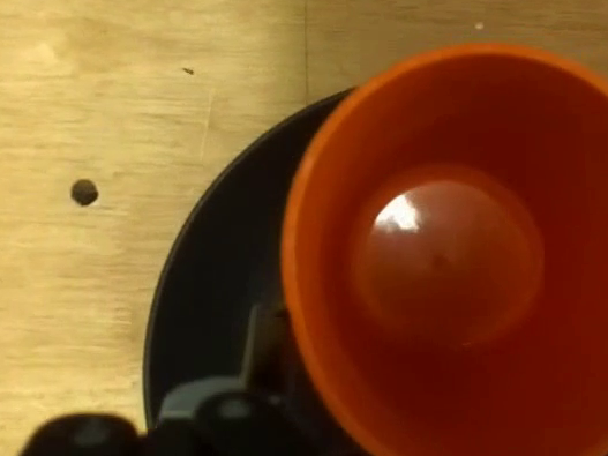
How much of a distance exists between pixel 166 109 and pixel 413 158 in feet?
0.457

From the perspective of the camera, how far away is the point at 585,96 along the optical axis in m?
0.160

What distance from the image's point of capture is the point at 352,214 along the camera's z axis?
210 millimetres

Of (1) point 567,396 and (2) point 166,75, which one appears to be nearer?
(1) point 567,396

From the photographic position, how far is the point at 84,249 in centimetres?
31.2

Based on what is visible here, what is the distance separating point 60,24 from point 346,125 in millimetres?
199

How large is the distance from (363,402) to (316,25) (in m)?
0.196

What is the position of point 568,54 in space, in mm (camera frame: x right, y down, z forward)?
(102, -67, 326)

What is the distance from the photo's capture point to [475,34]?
12.85 inches

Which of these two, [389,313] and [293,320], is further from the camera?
[389,313]

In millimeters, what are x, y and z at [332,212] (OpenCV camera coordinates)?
(6, -3, 187)

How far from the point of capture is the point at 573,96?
0.162 metres

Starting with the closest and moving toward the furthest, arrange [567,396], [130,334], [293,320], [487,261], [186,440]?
1. [186,440]
2. [293,320]
3. [567,396]
4. [487,261]
5. [130,334]

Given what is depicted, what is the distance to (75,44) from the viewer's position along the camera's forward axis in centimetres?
32.1

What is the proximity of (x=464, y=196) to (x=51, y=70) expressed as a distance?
0.580 ft

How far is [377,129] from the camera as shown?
7.01 inches

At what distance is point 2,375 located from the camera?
30.5 cm

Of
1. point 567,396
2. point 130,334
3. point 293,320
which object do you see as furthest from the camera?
point 130,334

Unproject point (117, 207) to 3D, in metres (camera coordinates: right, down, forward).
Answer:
(-0.069, -0.008, 0.314)

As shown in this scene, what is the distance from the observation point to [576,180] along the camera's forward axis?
18.6 cm

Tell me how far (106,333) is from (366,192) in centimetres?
14.0

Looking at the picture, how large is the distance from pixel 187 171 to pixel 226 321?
0.270 ft

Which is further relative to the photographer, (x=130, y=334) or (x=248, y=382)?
(x=130, y=334)
